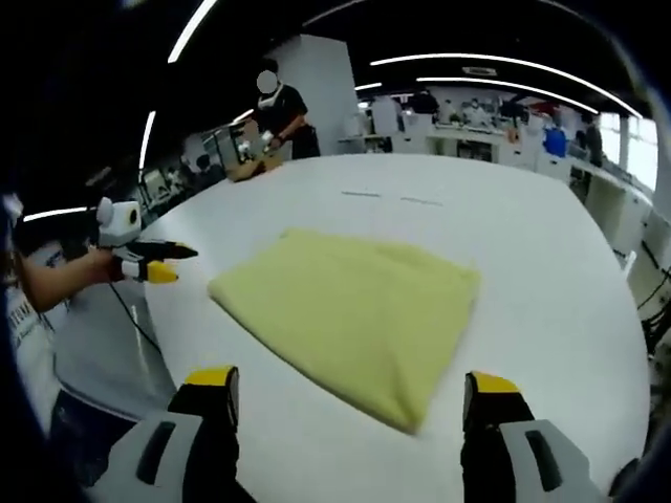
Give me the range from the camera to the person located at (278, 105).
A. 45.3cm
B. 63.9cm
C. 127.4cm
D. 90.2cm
C. 127.4cm
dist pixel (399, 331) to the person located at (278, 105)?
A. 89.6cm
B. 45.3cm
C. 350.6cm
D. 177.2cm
D. 177.2cm
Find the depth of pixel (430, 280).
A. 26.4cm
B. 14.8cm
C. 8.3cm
A. 26.4cm
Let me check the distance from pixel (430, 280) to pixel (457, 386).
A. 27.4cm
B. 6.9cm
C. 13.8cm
C. 13.8cm
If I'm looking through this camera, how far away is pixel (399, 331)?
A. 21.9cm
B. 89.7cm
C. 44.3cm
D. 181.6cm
A. 21.9cm
